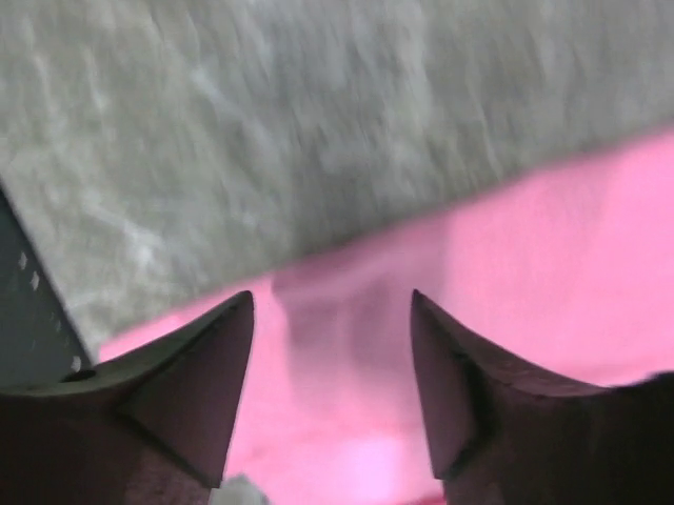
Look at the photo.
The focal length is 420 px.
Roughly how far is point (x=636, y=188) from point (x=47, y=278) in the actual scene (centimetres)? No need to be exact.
25 cm.
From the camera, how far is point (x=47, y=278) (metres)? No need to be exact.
0.19 m.
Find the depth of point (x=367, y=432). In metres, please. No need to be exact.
0.23 m.
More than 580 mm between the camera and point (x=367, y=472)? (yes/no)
No.
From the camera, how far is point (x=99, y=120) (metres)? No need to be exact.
0.15 m.
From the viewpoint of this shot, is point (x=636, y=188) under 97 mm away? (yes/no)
No.
